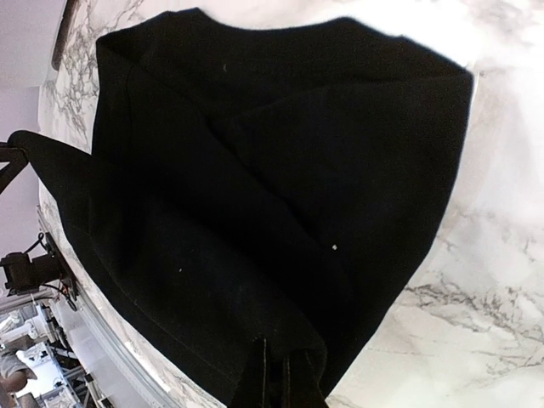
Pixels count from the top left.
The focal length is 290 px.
1. Looking at this photo, what's the depth of the black garment @ (280, 170), in mm? Tell me briefly.
Looks like 150 millimetres.
2. Work out how far point (185, 376) is from the camera's viewpoint. Give it in mm. Tell me briefly.
It's 280 millimetres away.
3. How far from the camera would you say point (121, 257) is, in mm? Tell me briefly.
Maybe 164 millimetres.
4. Based on this photo, what's the distance between the black garment @ (280, 170) and point (291, 218), in mm? Tell me briefly.
About 25 millimetres apart.
5. What's the straight distance from point (442, 395) over to point (331, 168), in mm? Tell me briefly.
~145 millimetres
